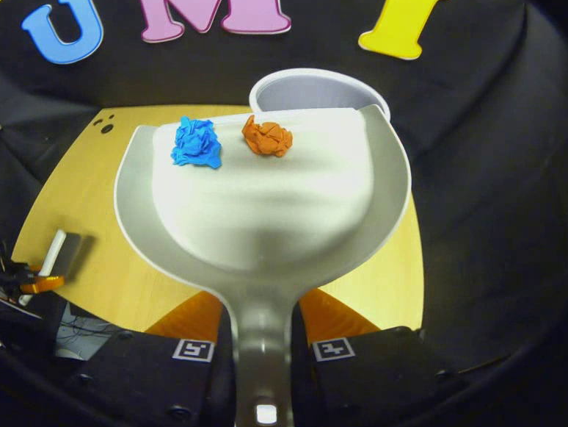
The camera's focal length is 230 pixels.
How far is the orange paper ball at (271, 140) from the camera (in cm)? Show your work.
Physical size ≈ 4.1 cm
Edges: (242, 130), (290, 147)
Size in pixels = √((290 - 242)² + (147 - 130)²) = 51 px
Distance from the camera = focal length × physical size / size in pixels = 230 × 4.1 / 51 = 18.5 cm
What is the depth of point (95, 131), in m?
0.692
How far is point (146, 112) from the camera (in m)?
0.725
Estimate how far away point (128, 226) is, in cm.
13.0
